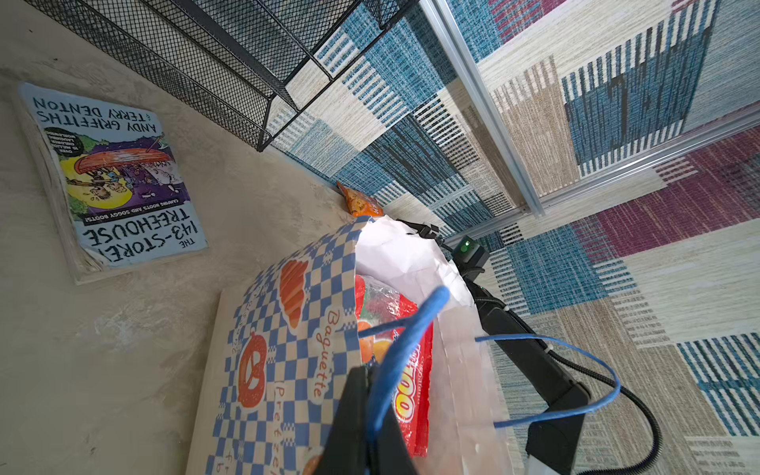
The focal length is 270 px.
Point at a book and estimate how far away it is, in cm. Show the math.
Location: (128, 221)
Opposite edges: (85, 97), (141, 264)
Size in the image = sqrt((141 - 85)^2 + (264 - 97)^2) = 176 px
Actual size: about 19.8 cm
Depth = focal length * actual size / size in the image = 270 * 19.8 / 176 = 30.4 cm
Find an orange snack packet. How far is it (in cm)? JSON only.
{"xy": [362, 205], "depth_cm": 66.7}
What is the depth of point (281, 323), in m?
0.23
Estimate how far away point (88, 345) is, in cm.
26.0
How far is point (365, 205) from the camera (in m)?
0.67
